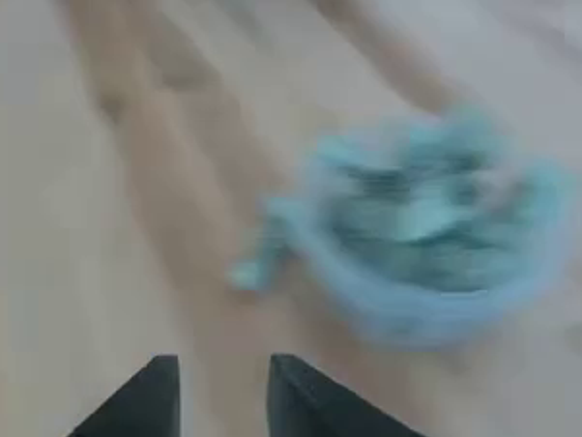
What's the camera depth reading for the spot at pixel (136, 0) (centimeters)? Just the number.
47.9

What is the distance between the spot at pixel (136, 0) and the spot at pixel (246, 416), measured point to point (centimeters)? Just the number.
34.9

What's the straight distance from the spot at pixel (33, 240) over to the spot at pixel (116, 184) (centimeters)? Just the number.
5.7

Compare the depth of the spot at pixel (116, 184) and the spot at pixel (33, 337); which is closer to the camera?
spot at pixel (33, 337)

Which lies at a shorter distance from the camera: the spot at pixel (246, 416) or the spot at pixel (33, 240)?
spot at pixel (246, 416)

